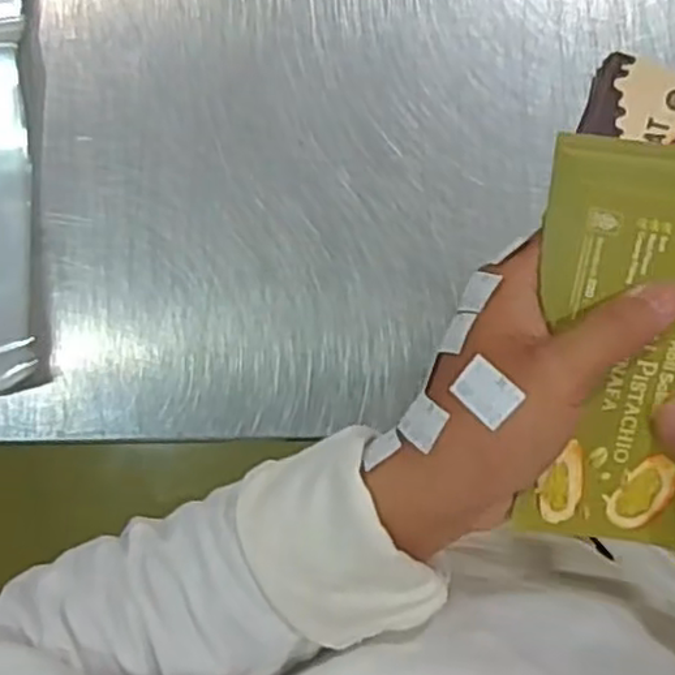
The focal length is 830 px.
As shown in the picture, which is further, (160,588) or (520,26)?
(520,26)

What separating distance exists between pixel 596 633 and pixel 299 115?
13.71 inches

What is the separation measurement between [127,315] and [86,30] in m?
0.195

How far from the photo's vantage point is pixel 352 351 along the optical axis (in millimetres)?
523

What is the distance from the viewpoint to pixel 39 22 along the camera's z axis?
0.550 metres

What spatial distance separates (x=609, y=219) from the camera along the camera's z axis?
0.306 metres

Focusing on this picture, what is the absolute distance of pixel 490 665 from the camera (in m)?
0.326

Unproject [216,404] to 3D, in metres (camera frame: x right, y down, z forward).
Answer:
(-0.078, 0.042, 0.534)

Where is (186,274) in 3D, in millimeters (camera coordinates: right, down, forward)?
(-99, -42, 541)

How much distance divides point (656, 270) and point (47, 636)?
0.902 feet

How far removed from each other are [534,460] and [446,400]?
3.7cm

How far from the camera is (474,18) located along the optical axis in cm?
52.4

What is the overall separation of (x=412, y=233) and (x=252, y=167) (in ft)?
0.371

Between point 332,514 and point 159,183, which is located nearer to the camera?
point 332,514

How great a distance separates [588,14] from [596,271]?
277mm

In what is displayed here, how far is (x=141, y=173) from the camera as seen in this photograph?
21.45 inches

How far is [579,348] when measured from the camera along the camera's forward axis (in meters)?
0.285

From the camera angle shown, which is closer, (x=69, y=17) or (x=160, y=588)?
(x=160, y=588)

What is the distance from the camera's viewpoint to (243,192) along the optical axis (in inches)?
21.21

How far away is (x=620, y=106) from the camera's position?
19.80 inches

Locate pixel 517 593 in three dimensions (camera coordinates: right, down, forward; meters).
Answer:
(0.080, 0.113, 0.375)
